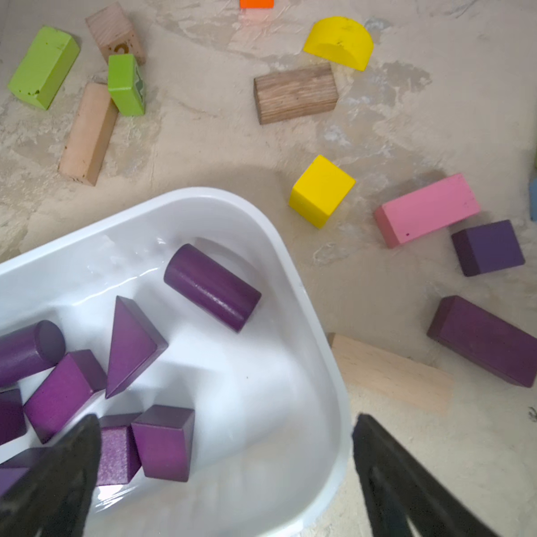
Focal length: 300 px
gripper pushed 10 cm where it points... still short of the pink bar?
Yes.
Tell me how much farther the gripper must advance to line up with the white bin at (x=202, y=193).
Approx. 10.5 cm.
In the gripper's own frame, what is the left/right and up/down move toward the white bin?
Left by 1.5 cm, up by 4.7 cm.
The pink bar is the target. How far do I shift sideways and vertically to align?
Right by 13.7 cm, up by 2.7 cm.
